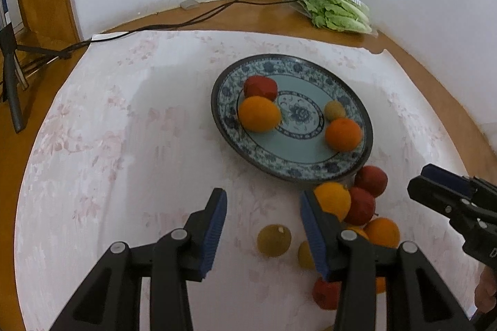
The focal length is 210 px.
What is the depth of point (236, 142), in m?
0.177
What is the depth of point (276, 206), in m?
0.166
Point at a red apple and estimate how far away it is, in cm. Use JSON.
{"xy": [260, 87], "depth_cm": 19.9}
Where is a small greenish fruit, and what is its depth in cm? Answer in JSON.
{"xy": [334, 110], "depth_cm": 21.9}
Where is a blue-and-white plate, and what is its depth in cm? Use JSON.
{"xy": [298, 147], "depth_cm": 19.8}
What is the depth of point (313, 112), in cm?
23.0
